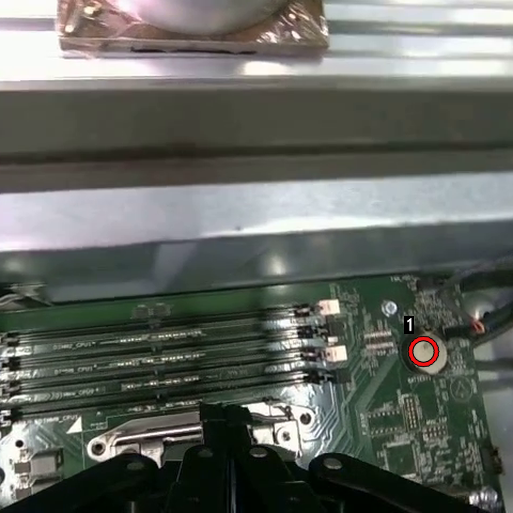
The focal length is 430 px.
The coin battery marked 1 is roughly 2cm across.
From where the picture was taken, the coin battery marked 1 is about 21cm away.
